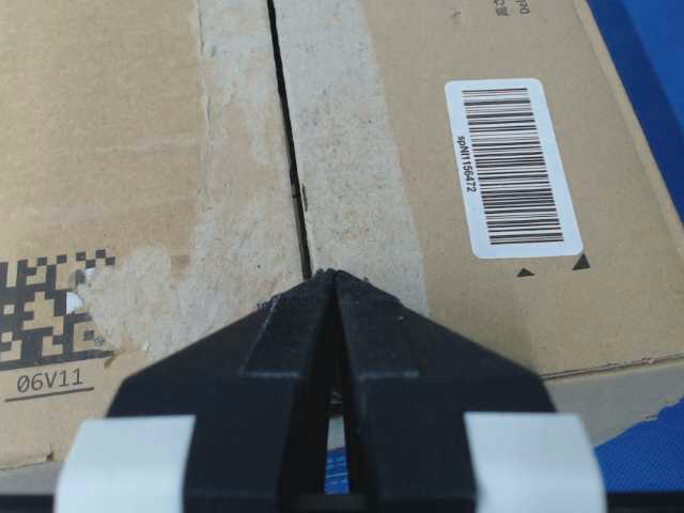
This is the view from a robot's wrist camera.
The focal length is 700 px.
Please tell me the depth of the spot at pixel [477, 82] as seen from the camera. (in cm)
19.5cm.
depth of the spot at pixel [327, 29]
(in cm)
20.4cm.
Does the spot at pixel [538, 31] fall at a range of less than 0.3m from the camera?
Yep.
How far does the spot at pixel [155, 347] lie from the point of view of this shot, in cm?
16.2cm.
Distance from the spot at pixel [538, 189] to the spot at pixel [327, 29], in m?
0.078m.
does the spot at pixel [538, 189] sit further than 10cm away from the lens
Yep.
